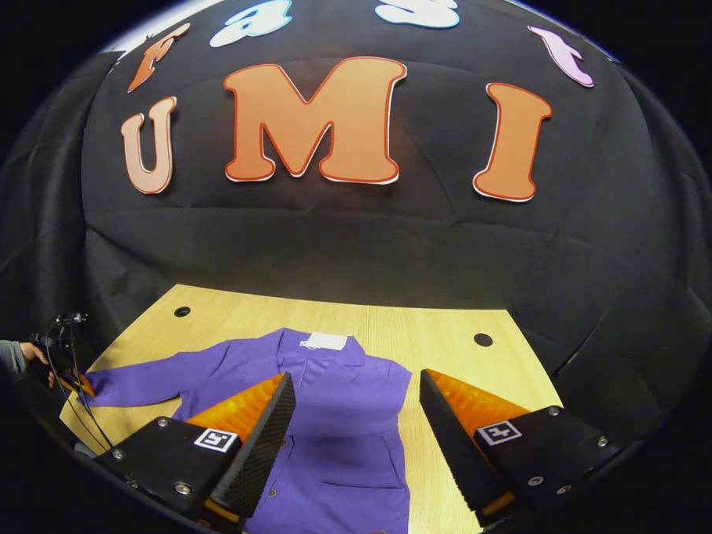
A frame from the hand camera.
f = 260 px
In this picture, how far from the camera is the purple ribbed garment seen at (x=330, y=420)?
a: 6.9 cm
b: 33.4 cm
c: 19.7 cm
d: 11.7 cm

b

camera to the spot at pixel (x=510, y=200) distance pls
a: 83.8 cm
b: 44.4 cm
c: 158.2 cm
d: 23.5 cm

b

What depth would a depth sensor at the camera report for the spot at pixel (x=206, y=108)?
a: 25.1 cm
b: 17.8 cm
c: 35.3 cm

c

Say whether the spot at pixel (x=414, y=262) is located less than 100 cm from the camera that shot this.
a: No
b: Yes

b

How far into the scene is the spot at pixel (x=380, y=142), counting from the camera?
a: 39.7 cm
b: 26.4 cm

a

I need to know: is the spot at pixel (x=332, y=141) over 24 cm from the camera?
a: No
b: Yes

b

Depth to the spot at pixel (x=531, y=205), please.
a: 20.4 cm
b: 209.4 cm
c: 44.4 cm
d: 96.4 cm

c

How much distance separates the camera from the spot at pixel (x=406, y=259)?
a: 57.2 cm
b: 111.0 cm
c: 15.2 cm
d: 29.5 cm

a

